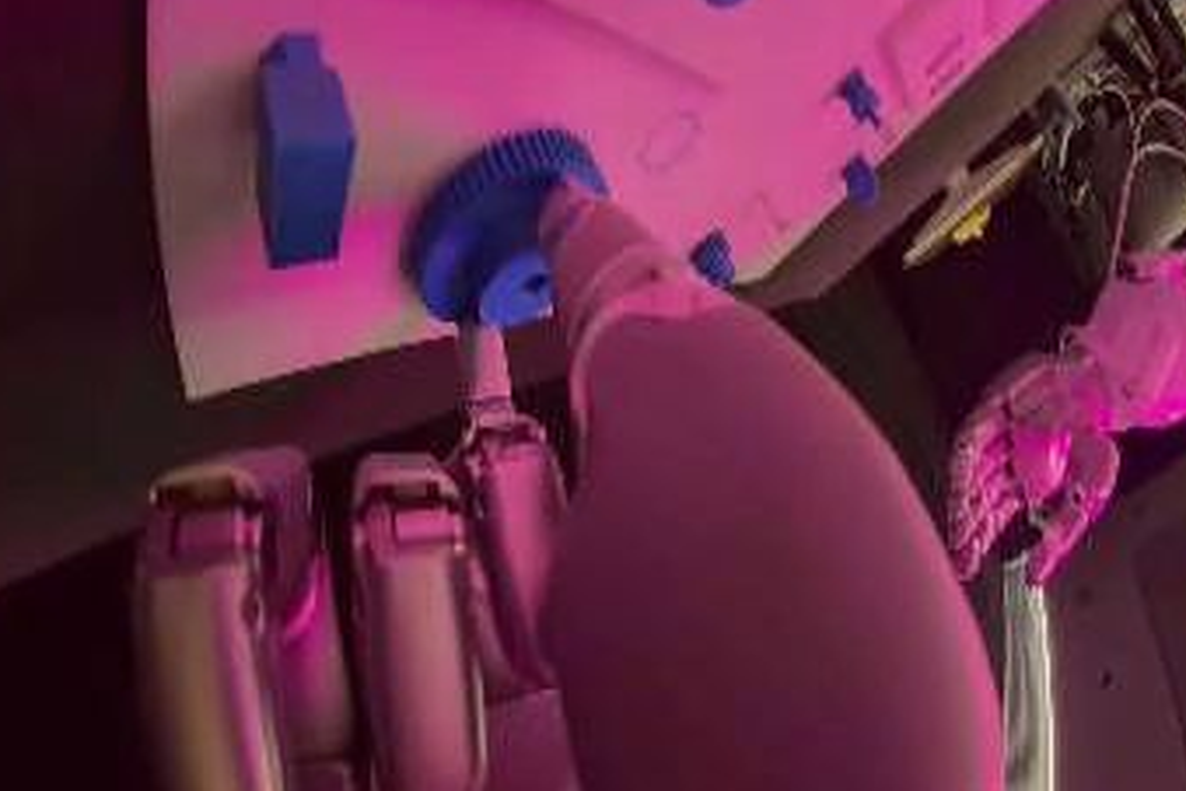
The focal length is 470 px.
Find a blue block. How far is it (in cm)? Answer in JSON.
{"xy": [306, 131], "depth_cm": 5.3}
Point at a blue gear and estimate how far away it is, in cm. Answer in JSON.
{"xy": [474, 250], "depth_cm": 12.0}
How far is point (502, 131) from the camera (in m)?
0.108
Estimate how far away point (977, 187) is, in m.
1.174
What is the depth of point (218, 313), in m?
0.093
